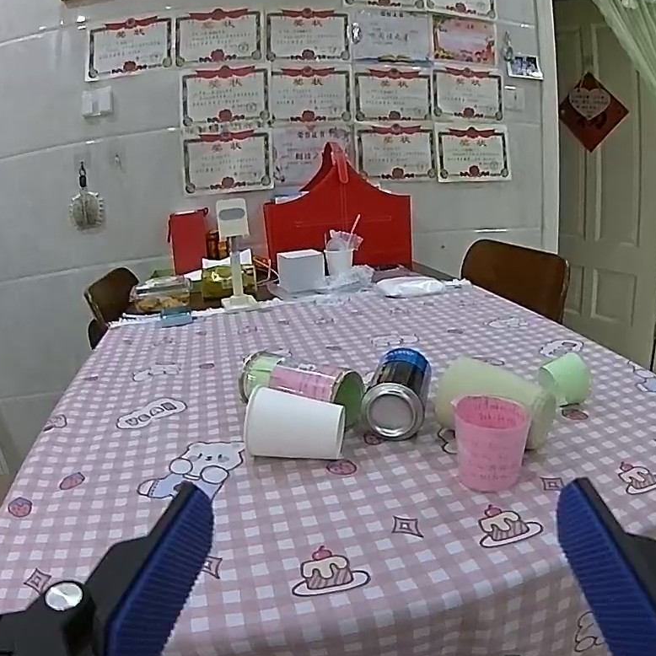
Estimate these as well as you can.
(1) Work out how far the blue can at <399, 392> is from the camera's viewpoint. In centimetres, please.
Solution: Around 51.0 cm.
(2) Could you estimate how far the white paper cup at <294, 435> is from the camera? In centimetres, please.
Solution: Maybe 47.5 cm.
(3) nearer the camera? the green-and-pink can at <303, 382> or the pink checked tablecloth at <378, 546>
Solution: The pink checked tablecloth.
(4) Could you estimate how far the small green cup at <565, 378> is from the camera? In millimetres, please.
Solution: Its depth is about 566 mm.
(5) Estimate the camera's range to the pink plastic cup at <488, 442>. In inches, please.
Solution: About 16.5 in from the camera.
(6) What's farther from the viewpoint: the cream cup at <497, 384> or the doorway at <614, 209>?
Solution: The more distant is the doorway.
